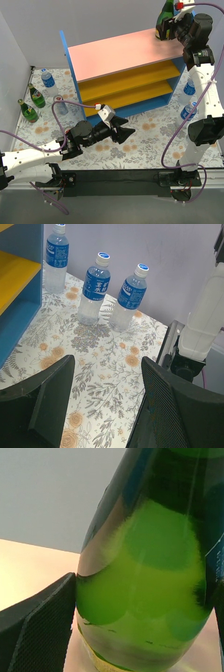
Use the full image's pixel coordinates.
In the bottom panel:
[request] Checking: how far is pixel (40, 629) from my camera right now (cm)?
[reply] 10.2 cm.
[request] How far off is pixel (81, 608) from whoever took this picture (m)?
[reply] 0.139 m.
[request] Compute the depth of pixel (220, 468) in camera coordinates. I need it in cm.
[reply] 8.2 cm.
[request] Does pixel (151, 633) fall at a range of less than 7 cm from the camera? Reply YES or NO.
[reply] NO.
